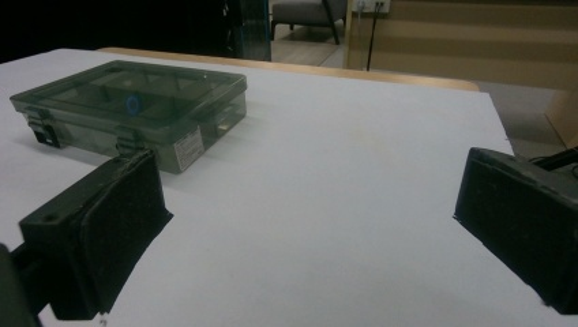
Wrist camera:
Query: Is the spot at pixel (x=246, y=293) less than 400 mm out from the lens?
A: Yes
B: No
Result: A
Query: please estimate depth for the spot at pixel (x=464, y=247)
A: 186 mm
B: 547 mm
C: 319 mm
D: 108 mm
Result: A
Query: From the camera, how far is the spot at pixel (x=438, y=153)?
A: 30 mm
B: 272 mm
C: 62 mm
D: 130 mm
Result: B
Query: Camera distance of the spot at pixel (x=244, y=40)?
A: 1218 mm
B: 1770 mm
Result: B
